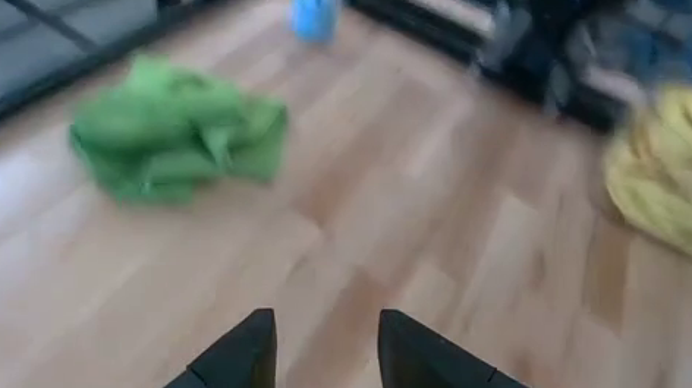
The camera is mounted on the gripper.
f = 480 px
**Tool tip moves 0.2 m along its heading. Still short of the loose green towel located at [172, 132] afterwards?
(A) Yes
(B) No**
A

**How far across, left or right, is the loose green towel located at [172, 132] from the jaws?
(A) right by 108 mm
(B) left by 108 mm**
B

